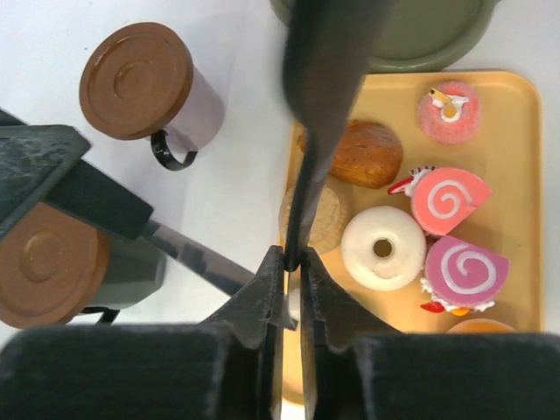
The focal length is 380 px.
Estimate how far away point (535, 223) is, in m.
0.309
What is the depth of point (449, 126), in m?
0.319
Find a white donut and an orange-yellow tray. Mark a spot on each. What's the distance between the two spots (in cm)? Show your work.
White donut: pixel (384, 273), depth ≈ 30.3 cm
Orange-yellow tray: pixel (500, 155), depth ≈ 33.0 cm
Difference in the image plane ≈ 14.7 cm
Depth difference = 33.0 − 30.3 = 2.7 cm
Distance = √(difference in the image plane² + depth difference²) = √(14.7² + 2.7²) = 14.9 cm
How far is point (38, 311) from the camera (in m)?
0.273
